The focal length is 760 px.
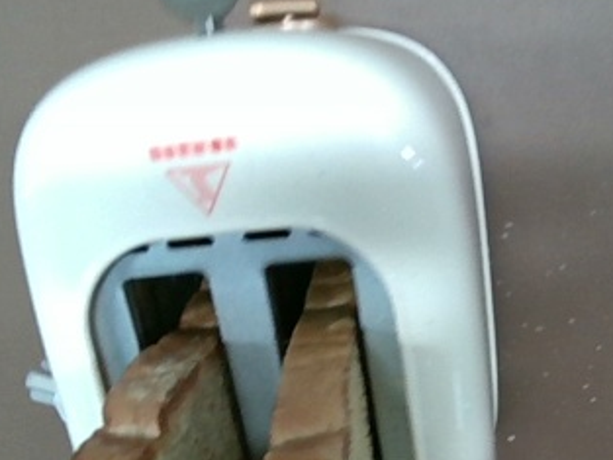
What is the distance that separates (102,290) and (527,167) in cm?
20.6

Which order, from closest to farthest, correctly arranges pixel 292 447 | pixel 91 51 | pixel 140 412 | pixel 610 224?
1. pixel 292 447
2. pixel 140 412
3. pixel 610 224
4. pixel 91 51

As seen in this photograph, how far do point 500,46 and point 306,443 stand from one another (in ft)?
0.76

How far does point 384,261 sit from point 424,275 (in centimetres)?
1.1

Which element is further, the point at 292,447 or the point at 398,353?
the point at 398,353

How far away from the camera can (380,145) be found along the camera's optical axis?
0.650ft

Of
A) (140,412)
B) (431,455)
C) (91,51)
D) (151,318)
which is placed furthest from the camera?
(91,51)

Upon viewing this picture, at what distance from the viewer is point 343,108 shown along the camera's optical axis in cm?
19.8

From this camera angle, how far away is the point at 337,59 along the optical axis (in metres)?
0.20

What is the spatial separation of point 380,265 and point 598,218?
0.18m

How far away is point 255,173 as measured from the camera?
0.674ft

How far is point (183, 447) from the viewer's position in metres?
0.20

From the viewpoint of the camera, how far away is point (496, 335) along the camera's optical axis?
0.37 metres

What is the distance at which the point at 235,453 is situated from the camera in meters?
0.23

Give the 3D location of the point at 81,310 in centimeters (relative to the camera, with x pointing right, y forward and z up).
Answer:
(-6.3, 22.7, -2.4)

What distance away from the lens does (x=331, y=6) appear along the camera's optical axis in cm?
35.2

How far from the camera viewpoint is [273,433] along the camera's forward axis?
174 millimetres

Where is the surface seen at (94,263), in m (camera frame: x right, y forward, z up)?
(-0.058, 0.222, -0.010)

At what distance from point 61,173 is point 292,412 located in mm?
92

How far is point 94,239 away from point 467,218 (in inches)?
4.05

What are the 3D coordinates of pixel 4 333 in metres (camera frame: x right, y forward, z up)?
(-0.156, 0.422, -0.056)

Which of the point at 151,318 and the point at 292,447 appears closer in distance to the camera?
the point at 292,447

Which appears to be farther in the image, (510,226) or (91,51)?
(91,51)
